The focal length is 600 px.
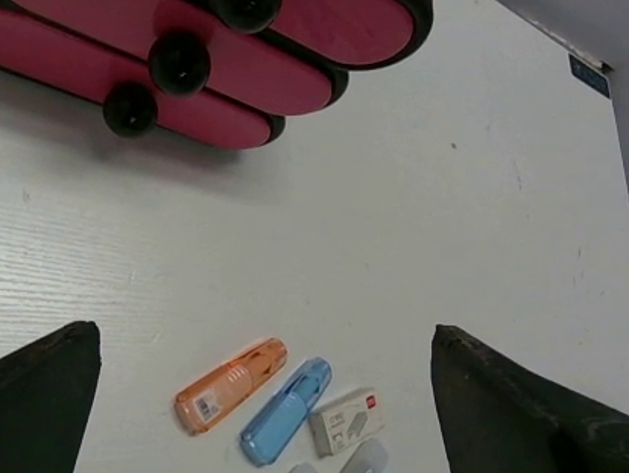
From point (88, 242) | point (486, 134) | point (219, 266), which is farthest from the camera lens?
point (486, 134)

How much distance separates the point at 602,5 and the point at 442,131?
0.368 m

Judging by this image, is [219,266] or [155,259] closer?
[155,259]

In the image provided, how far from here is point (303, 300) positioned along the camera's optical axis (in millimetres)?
425

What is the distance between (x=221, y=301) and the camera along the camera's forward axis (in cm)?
38.1

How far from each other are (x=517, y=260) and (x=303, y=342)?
302 mm

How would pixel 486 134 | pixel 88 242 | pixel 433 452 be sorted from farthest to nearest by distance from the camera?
pixel 486 134
pixel 433 452
pixel 88 242

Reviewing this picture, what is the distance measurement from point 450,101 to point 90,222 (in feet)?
1.321

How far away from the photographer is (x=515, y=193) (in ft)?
2.134

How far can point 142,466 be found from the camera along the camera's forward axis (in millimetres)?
321

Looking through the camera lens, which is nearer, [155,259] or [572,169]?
[155,259]

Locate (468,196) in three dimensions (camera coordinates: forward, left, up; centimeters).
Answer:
(59.2, -14.9, 3.8)

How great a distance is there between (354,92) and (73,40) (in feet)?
0.890

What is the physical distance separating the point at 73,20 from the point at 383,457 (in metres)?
0.342

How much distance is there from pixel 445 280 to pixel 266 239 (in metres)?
0.195

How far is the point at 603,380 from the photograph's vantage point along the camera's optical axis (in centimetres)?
67.8

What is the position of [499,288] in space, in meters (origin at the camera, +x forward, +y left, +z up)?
(0.588, -0.179, -0.051)

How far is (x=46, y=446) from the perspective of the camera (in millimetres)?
113

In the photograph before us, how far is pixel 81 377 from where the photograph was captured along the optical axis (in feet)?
0.440

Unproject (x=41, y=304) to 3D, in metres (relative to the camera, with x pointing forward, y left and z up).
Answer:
(0.309, 0.146, -0.036)

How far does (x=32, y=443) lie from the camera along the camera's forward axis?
107mm

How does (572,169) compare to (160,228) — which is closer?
(160,228)

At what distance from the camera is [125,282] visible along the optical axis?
0.343m
